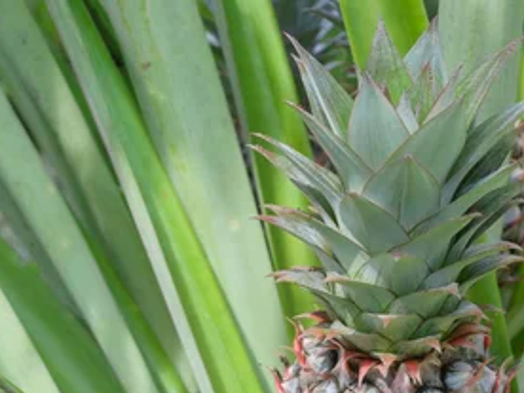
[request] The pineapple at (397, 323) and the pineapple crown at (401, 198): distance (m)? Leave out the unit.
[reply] 0.057
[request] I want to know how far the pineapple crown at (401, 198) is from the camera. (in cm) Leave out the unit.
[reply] 79.3
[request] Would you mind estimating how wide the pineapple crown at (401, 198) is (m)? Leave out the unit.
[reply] 0.120
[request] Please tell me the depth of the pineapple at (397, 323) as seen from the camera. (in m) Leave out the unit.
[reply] 0.806
